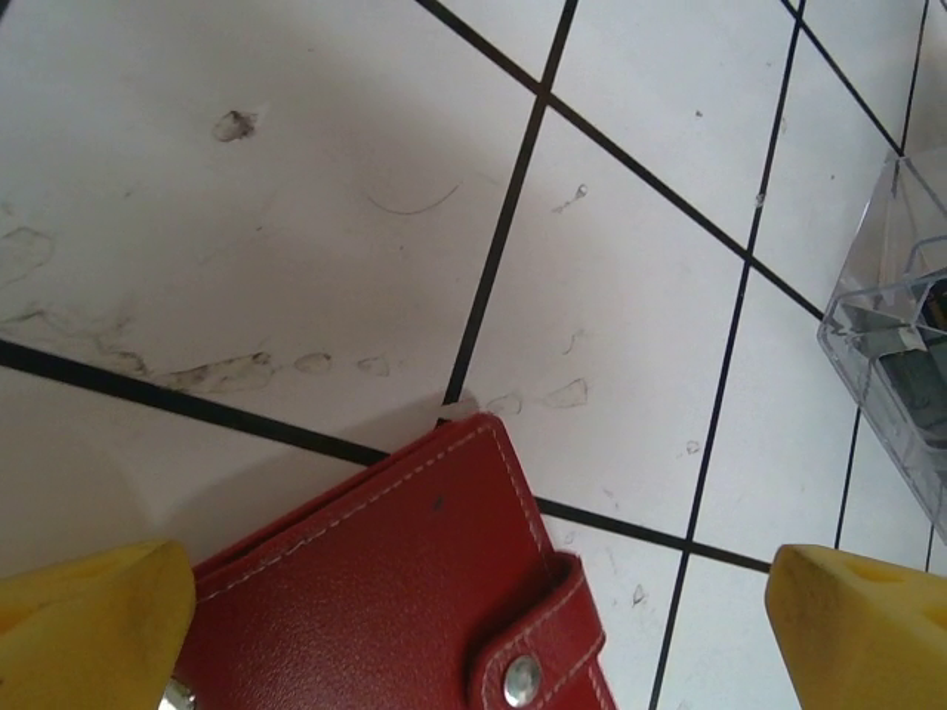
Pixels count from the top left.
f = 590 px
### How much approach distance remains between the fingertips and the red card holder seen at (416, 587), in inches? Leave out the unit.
0.6

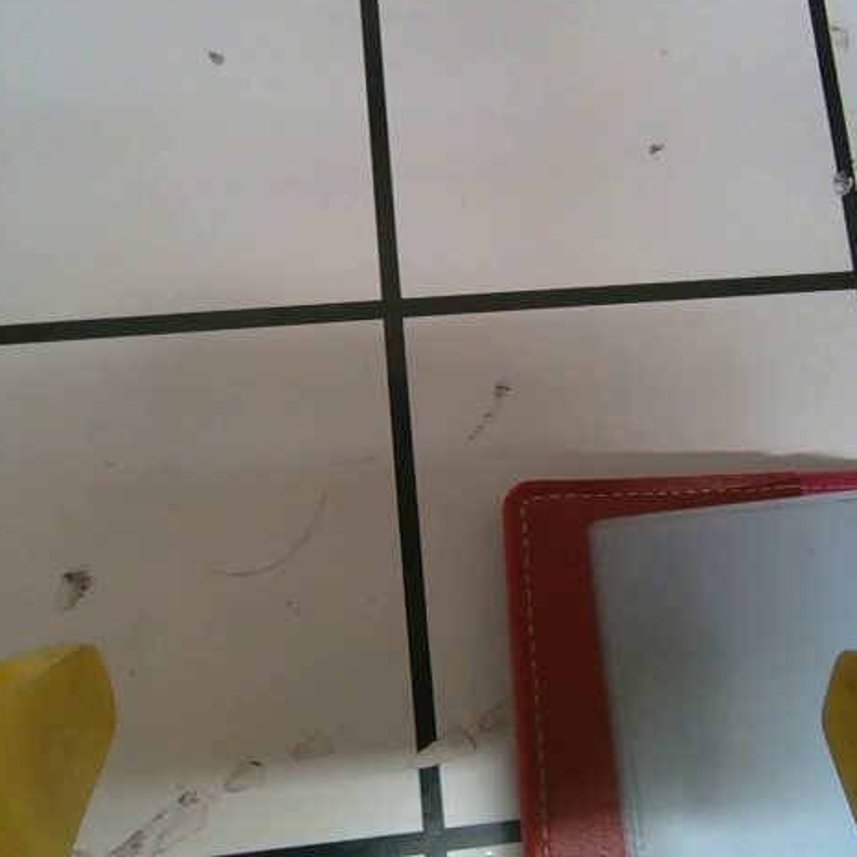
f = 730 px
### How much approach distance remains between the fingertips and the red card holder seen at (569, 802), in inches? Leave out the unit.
0.7

